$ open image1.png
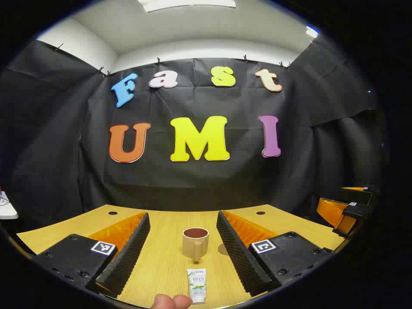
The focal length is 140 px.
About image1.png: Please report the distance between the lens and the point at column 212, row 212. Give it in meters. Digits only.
0.721
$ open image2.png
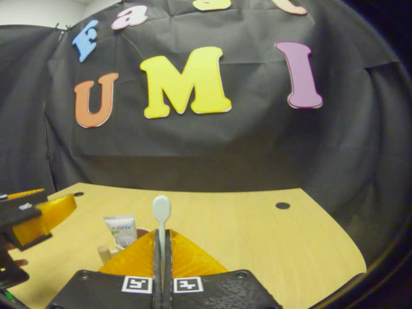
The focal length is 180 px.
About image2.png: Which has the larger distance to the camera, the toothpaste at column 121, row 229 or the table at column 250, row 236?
table
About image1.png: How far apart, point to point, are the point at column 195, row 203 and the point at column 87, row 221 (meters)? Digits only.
0.596
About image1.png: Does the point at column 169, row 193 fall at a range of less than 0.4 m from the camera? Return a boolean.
False
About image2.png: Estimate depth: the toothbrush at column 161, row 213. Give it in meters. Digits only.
0.124
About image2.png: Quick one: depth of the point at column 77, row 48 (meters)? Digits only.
0.726
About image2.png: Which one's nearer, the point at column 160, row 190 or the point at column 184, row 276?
point at column 184, row 276
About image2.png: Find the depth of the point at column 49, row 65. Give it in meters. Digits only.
0.738
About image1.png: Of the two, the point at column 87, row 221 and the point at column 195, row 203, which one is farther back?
point at column 195, row 203
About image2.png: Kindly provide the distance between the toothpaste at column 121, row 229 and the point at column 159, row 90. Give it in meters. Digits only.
0.616
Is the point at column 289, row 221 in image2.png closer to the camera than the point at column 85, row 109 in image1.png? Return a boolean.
True
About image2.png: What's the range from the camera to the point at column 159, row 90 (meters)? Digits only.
0.651
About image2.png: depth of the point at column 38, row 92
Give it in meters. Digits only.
0.698
